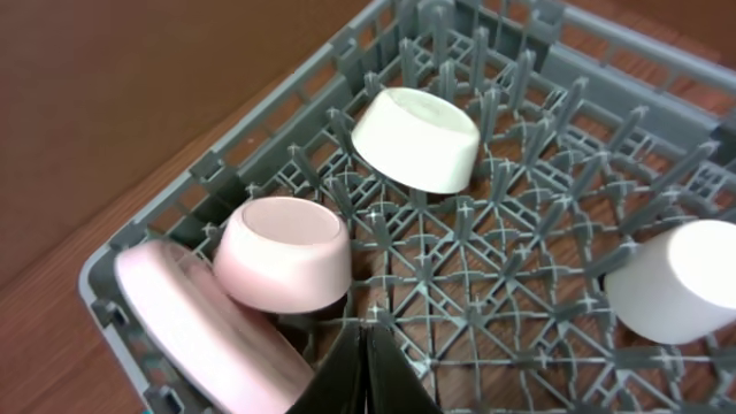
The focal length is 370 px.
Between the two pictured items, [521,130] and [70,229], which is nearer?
[521,130]

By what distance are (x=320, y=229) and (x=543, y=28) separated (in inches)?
11.44

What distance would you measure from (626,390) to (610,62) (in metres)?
0.28

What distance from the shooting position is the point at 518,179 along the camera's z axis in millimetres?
372

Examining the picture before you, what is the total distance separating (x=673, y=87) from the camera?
0.34 meters

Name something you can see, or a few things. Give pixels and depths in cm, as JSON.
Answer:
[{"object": "small white bowl", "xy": [416, 137], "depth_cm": 29.9}, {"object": "grey rack", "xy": [207, 173], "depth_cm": 36.1}, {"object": "pale plate", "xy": [197, 334], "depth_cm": 19.2}, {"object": "pinkish bowl", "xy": [282, 253], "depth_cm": 27.3}, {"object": "white cup", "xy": [679, 282], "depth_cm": 22.6}]

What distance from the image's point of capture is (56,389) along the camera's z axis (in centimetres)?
39.5

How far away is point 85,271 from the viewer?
12.85 inches

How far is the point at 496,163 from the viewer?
0.37 m

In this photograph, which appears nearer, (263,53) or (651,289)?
(651,289)

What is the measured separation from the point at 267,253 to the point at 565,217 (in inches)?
10.72

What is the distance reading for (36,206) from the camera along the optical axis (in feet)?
1.36

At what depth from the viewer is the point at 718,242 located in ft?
0.74

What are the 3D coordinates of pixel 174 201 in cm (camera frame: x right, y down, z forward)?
(-18.1, -0.3, 35.3)

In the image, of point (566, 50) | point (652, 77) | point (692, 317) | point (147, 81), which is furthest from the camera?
point (147, 81)

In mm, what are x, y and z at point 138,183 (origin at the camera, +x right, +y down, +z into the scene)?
(-294, -29, 483)

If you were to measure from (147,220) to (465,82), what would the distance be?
0.37 m

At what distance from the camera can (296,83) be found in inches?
14.57
